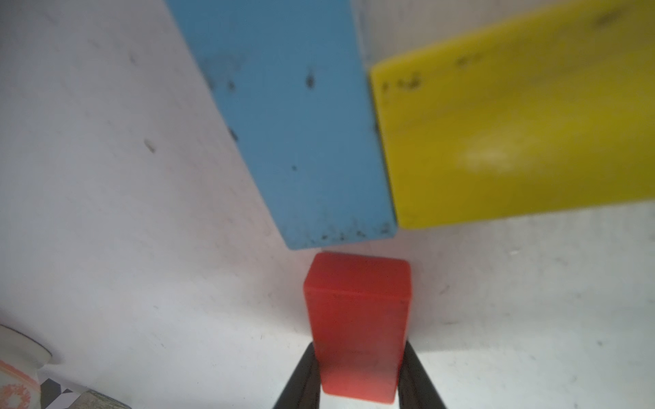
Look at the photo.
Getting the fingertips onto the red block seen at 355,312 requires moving 0.3 centimeters to the right, 3.7 centimeters up and 1.6 centimeters back.
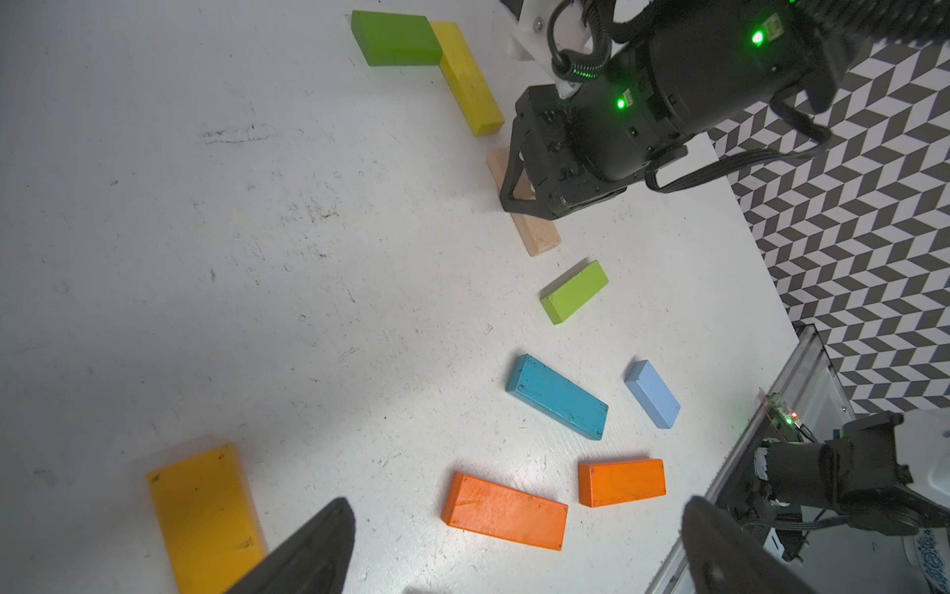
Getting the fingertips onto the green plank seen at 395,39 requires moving 8.1 centimeters to the left, 15.1 centimeters up and 25.6 centimeters forward.
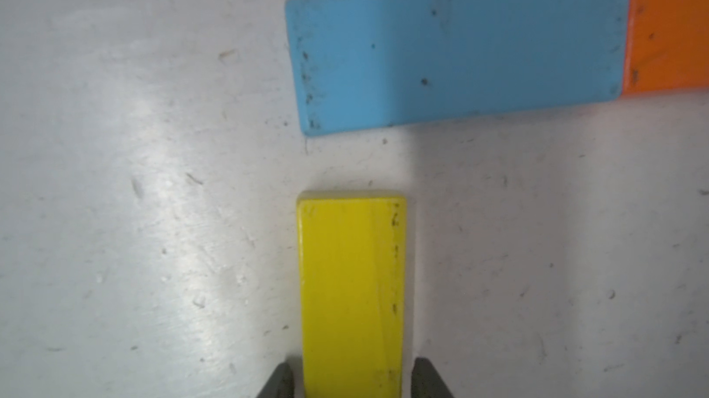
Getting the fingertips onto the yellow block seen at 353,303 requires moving 0.2 centimeters to the right, 3.3 centimeters up and 0.2 centimeters back.
